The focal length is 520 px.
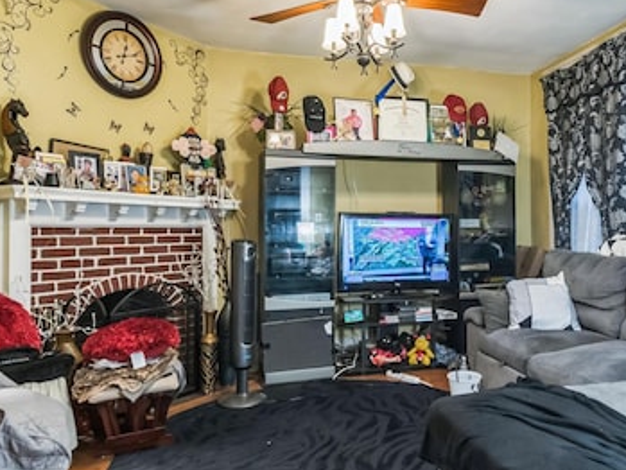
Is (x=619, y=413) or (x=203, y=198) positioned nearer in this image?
(x=619, y=413)

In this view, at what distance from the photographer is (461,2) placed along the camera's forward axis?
2.42 meters

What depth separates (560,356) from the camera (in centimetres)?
249

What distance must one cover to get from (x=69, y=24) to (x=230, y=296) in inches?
75.2

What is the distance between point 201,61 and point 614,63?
119 inches

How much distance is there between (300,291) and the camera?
4054mm

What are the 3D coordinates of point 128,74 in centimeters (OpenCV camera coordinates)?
(-118, -105, 380)

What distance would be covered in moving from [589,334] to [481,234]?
58.9 inches

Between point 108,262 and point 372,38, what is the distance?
2.16m

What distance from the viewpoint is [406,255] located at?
4.17m

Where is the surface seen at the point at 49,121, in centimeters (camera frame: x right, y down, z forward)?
(-148, -65, 338)

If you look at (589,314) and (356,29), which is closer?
(356,29)

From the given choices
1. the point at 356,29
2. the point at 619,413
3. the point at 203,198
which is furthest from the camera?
the point at 203,198

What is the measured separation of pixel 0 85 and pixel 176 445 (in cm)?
215

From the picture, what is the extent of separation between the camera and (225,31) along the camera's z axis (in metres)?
3.99

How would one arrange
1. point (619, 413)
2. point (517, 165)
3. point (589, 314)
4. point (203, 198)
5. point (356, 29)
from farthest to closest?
point (517, 165) → point (203, 198) → point (589, 314) → point (356, 29) → point (619, 413)

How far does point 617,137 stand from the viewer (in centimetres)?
331

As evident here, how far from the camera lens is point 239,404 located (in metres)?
3.42

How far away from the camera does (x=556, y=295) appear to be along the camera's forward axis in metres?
3.22

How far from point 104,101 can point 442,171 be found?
2597 mm

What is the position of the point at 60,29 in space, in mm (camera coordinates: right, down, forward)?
(-1445, -1200, 3460)

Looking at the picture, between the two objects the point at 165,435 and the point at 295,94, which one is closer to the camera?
the point at 165,435

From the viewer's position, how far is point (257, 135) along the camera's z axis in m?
4.35
